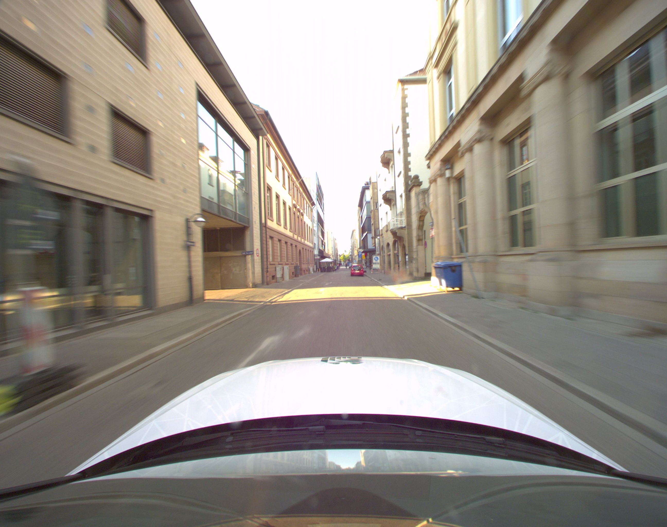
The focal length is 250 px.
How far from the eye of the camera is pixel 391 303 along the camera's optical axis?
9569 mm

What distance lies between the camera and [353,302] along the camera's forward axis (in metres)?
10.0

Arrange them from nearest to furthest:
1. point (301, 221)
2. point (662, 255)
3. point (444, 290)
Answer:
1. point (662, 255)
2. point (444, 290)
3. point (301, 221)

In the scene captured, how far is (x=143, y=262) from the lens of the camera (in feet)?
26.7

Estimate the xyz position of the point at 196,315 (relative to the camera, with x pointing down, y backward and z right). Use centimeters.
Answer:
(168, -799, -453)

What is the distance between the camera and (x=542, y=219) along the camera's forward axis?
6.26 meters

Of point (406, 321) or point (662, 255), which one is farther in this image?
point (406, 321)

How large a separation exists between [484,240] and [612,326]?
15.5ft

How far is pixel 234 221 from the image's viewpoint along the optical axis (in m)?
15.0

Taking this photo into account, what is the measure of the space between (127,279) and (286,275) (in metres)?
16.8

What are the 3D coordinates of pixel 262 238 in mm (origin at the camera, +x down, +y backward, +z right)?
(-1821, -19392, -5876)

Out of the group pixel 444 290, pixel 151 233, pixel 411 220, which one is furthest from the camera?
pixel 411 220

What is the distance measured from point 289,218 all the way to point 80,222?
2165cm

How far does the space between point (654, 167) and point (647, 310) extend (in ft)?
8.49

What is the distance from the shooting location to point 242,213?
16.0 metres

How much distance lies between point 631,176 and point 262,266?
61.0 feet

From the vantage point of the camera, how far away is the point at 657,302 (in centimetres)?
426

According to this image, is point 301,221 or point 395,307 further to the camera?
point 301,221

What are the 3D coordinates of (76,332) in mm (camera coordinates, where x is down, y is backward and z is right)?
(1614, -5763, -6044)

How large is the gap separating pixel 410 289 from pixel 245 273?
11063mm

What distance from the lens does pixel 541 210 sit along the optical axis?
627 centimetres

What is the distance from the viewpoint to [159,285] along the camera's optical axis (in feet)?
27.6
